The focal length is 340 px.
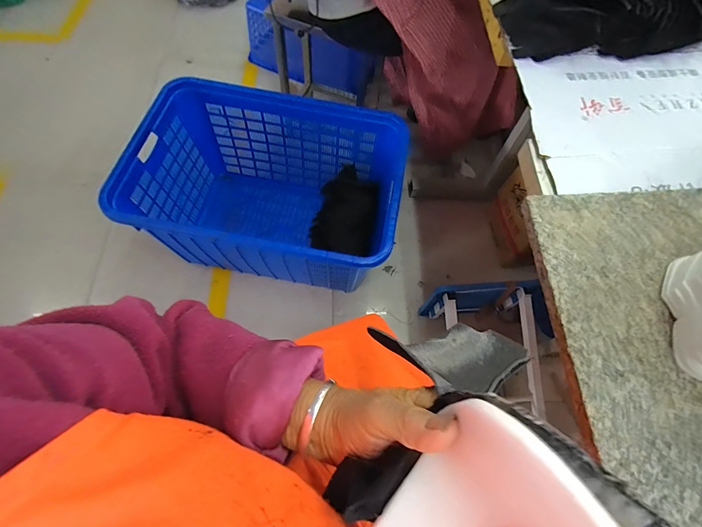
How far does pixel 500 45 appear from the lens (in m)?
0.63

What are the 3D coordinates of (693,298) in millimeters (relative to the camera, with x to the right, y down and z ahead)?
(376, 38, 371)

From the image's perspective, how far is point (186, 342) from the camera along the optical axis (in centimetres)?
26.7

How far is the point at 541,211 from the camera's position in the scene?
46.0 centimetres

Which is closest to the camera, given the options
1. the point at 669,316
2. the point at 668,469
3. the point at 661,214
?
the point at 668,469

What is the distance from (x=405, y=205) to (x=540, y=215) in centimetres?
84.5

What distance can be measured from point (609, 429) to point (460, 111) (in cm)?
105.4

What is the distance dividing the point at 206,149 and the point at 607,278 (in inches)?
45.78

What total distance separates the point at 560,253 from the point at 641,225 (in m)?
0.12

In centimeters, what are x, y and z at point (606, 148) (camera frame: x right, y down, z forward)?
(39.1, -17.6, 51.9)

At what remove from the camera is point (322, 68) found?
1.32 m

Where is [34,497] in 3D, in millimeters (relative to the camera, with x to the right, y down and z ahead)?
(-118, 87, 126)

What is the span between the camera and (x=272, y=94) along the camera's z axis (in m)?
0.99

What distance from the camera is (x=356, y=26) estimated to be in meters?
1.04

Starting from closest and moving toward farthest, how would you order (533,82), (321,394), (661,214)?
(321,394) → (661,214) → (533,82)

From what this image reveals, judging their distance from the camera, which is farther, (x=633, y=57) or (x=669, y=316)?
(x=633, y=57)

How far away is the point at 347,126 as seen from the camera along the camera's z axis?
1053 millimetres

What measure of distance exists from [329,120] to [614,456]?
100.3 cm

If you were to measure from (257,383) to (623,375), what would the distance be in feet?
1.30

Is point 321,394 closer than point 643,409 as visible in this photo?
Yes

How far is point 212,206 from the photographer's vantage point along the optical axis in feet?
4.08

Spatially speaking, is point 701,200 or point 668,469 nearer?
point 668,469

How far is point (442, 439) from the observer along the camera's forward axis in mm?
154
